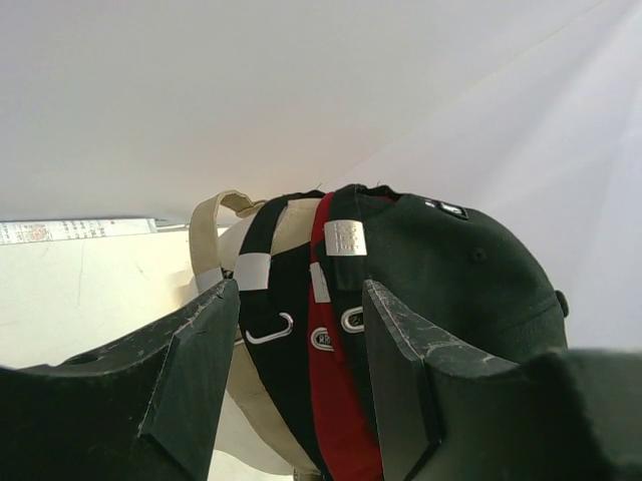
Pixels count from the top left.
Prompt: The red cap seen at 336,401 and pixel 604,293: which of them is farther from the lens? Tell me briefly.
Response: Probably pixel 604,293.

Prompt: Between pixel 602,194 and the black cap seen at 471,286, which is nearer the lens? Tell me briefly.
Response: Looks like the black cap seen at 471,286.

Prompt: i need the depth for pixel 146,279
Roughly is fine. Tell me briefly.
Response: Somewhere near 63 centimeters.

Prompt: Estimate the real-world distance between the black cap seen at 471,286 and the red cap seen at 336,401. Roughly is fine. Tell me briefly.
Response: My estimate is 9 centimeters.

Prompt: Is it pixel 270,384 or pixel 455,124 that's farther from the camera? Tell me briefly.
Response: Pixel 455,124 is farther.

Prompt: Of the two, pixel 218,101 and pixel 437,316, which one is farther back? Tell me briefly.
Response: That would be pixel 218,101.

